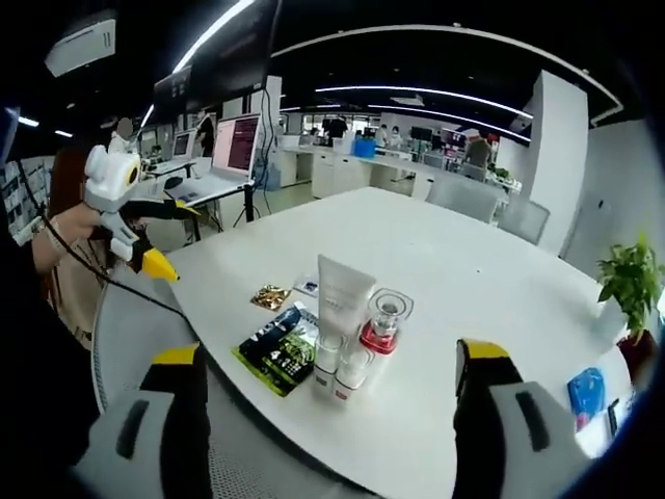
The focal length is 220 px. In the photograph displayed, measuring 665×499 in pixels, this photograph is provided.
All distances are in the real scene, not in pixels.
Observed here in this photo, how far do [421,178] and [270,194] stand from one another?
2.258 m

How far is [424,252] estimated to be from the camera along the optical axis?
1.979 ft

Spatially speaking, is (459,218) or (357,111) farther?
(357,111)

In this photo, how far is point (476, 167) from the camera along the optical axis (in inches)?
120.78

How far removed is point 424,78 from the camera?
3007mm

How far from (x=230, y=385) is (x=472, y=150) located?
14.447 ft

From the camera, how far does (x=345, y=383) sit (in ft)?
0.605

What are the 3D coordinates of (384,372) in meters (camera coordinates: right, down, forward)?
(0.079, 0.181, 0.277)

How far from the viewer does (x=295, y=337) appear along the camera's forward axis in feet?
1.063

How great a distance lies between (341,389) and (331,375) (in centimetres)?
1.8

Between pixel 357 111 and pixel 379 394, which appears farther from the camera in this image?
pixel 357 111

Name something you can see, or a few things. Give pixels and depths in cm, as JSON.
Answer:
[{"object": "small white bottle", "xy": [353, 369], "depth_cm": 17.4}, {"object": "small white sachet", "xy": [307, 283], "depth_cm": 45.2}, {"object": "dark green sachet pack", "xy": [278, 348], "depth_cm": 30.3}, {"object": "tall white tube", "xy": [341, 307], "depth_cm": 20.0}, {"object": "gold sachet", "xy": [270, 296], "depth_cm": 40.9}, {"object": "red collar", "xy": [381, 331], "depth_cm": 18.3}]

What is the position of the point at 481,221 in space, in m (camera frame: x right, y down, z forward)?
(0.777, -0.139, 0.929)

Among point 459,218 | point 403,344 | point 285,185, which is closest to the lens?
point 403,344

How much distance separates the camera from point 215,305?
1.215 feet

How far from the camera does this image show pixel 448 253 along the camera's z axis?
0.604 m

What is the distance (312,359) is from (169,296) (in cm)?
33.1

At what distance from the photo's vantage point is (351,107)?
192.29 inches
